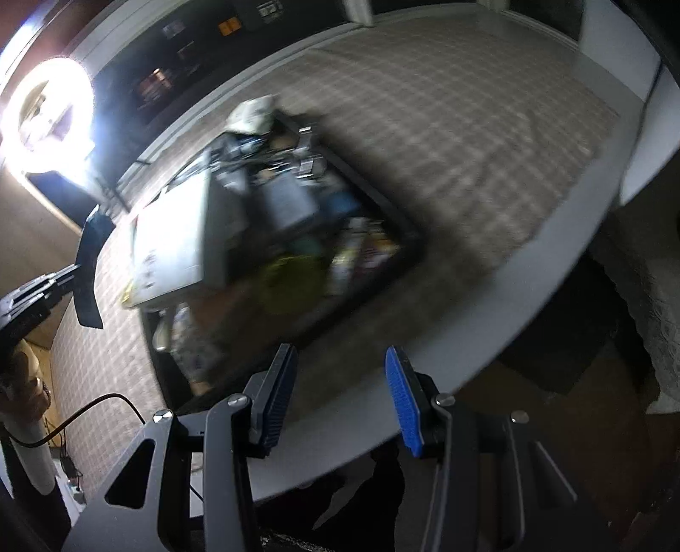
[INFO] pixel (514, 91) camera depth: 0.290 m
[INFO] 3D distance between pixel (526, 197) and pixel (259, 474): 0.437 m
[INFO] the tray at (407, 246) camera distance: 0.210 m
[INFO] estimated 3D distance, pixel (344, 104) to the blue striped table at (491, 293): not in the image
